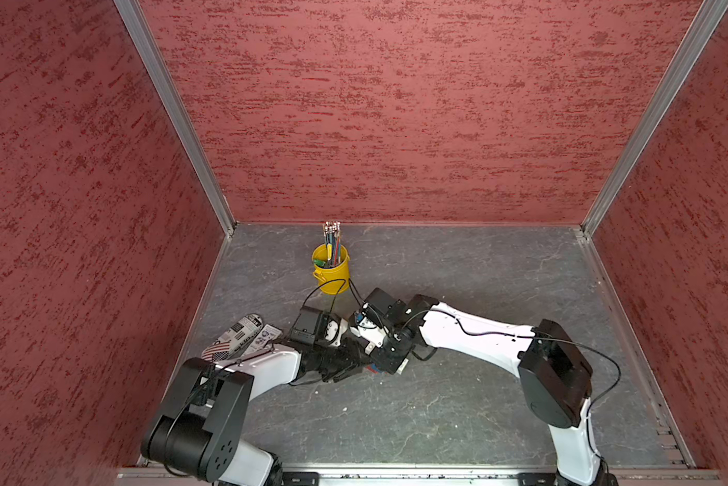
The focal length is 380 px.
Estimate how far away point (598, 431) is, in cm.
84.0
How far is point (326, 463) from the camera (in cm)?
79.3
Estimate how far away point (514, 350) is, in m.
0.520
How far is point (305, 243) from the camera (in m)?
1.181
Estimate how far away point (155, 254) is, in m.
0.890
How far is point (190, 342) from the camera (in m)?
1.023
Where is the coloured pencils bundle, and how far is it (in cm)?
(333, 237), 97.7 cm
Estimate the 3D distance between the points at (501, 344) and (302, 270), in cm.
72.9
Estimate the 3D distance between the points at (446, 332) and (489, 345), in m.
0.075
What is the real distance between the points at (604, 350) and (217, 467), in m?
0.912
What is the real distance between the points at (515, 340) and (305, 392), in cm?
55.7
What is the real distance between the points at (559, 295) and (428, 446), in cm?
56.3
